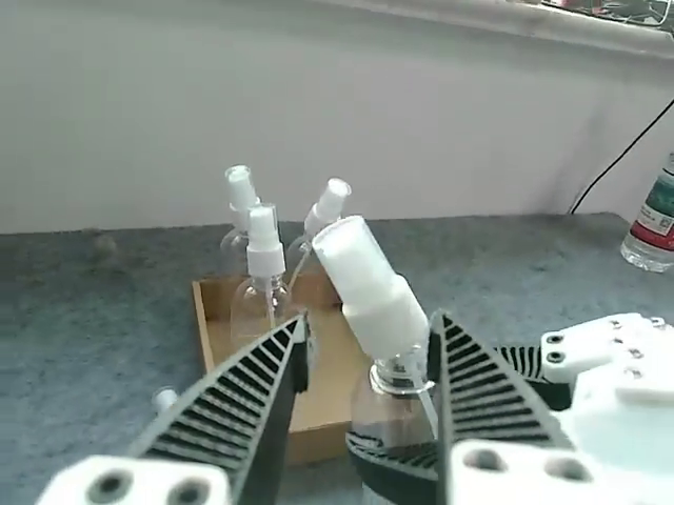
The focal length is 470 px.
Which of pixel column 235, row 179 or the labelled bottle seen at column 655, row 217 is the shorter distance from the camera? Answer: pixel column 235, row 179
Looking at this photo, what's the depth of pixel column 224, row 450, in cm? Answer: about 8.4 cm
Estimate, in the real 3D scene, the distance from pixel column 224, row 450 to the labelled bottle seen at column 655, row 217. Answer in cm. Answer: about 65.9 cm
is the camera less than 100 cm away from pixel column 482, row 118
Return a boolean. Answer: true
